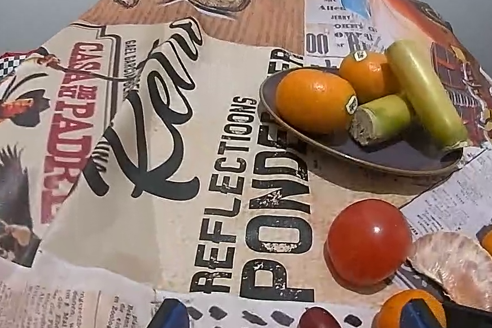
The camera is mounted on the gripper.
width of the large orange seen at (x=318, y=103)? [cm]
~6.0 centimeters.
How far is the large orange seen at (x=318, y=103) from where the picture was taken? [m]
~0.243 meters.
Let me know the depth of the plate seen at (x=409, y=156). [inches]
~11.5 inches.
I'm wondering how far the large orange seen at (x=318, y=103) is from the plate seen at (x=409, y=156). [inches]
~4.0 inches.
